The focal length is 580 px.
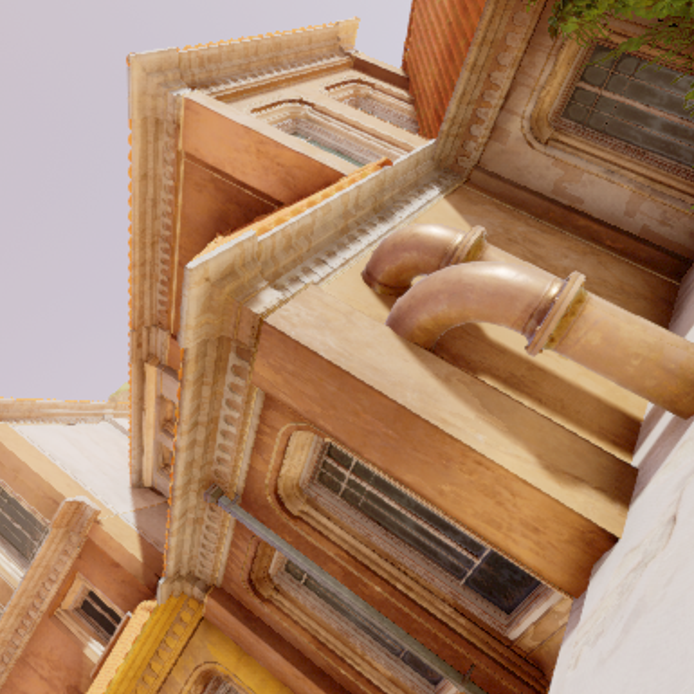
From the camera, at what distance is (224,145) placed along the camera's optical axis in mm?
8347

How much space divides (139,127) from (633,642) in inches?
338

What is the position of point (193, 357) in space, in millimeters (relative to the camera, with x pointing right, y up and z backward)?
(-1480, -102, -5384)

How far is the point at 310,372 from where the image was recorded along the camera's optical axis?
5.06 m

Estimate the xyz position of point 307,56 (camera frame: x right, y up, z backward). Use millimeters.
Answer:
(-824, 5645, -11252)

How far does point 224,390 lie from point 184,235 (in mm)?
4741

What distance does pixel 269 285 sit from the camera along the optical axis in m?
5.65

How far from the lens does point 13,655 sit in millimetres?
11969

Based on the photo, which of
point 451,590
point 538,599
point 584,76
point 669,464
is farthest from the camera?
point 584,76

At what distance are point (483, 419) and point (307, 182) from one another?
455cm

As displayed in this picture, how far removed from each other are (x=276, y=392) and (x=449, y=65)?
21.4 ft

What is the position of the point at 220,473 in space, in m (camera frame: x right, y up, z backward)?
(-1.57, -1.54, -6.91)

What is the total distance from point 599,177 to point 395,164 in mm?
2860

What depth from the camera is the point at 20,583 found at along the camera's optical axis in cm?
1160

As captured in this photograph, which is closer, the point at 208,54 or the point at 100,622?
the point at 208,54

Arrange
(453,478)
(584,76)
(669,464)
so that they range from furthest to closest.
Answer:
(584,76), (453,478), (669,464)

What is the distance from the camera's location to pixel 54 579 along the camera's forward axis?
11958mm

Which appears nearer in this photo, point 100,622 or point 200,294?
point 200,294

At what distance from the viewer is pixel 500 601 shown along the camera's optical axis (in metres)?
6.24

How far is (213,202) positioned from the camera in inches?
359

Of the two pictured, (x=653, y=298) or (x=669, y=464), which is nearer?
(x=669, y=464)

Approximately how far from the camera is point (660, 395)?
4450 millimetres

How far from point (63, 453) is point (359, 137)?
10.6m
